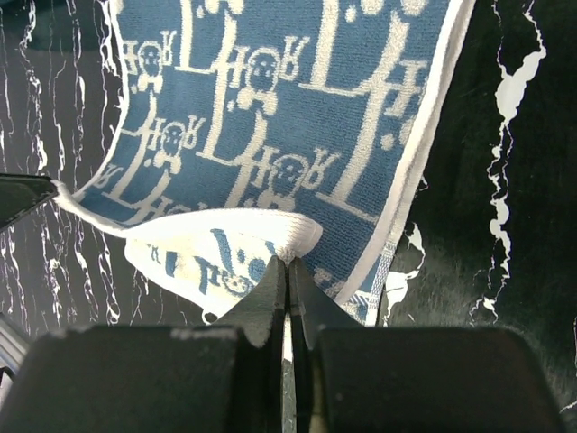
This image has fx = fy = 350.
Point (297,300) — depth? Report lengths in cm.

9.7cm

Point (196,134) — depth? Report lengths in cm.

25.1cm

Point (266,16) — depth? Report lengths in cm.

20.8cm

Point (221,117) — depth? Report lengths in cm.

23.8cm

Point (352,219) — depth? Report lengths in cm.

19.1cm

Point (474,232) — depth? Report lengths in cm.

16.6cm

